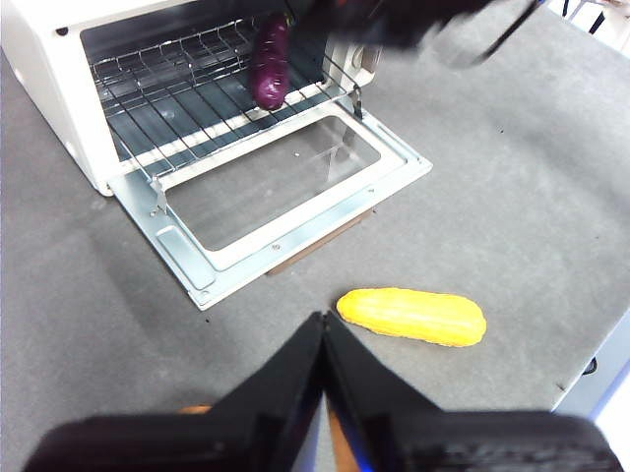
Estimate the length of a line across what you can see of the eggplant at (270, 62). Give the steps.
True span ≈ 4.0 cm
Opposite edges: (250, 62), (287, 62)
Span in the image = 287 - 250 = 37 px
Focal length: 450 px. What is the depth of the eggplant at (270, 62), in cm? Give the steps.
Distance from the camera = focal length × true span / span in the image = 450 × 4.0 / 37 = 48.6 cm
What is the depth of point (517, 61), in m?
0.720
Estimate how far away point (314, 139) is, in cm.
55.3
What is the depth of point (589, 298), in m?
0.479
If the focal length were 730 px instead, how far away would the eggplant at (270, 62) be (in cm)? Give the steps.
Distance from the camera = focal length × true span / span in the image = 730 × 4.0 / 37 = 78.9 cm
